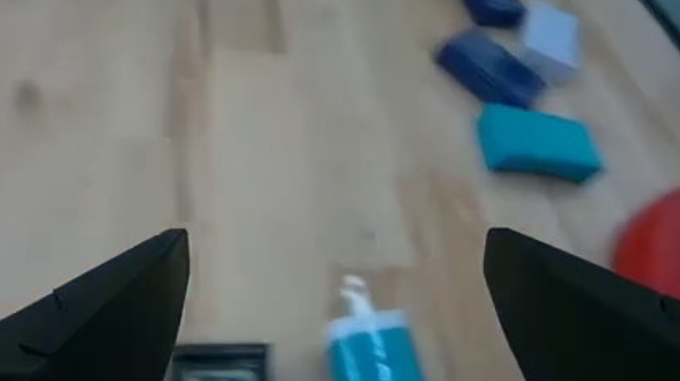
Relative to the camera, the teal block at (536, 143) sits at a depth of 26.2 cm.
